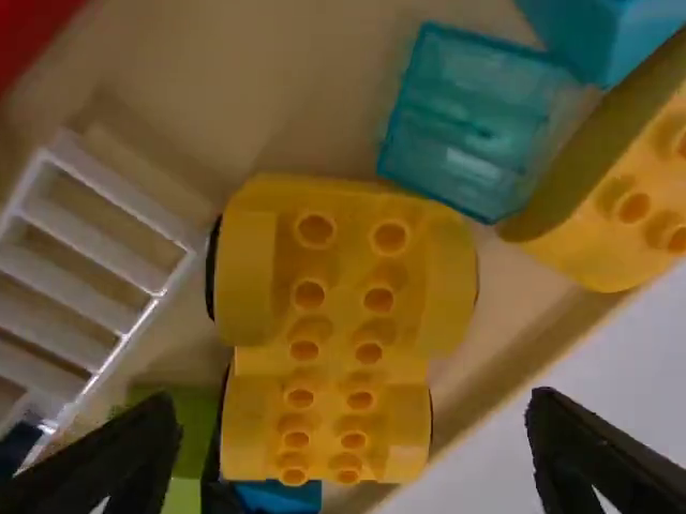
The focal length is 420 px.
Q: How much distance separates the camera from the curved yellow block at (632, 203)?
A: 95 mm.
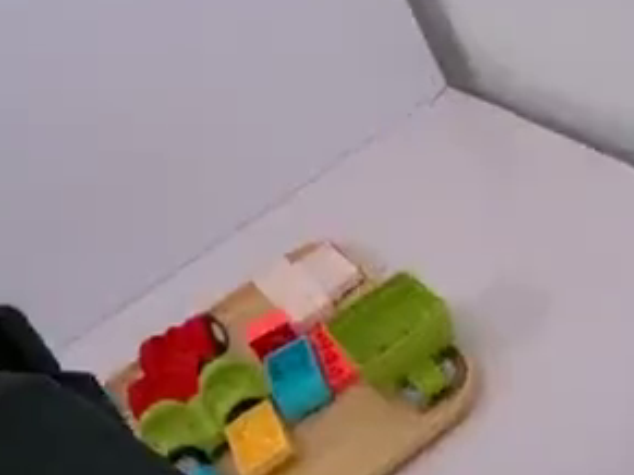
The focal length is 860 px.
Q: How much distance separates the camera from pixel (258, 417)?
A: 534 mm.
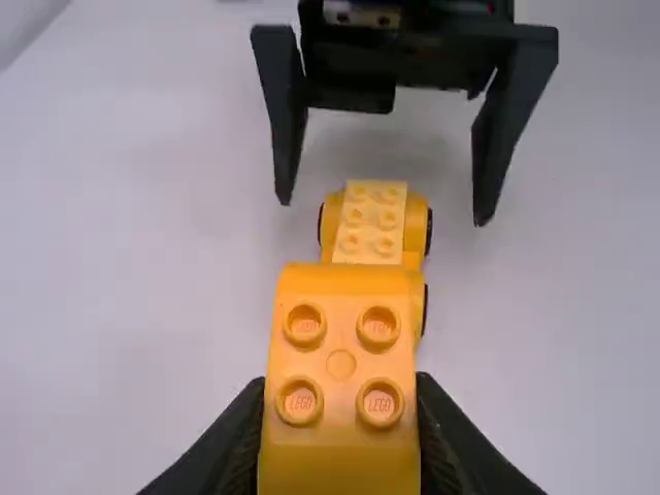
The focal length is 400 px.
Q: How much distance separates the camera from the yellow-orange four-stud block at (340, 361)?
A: 86 mm.
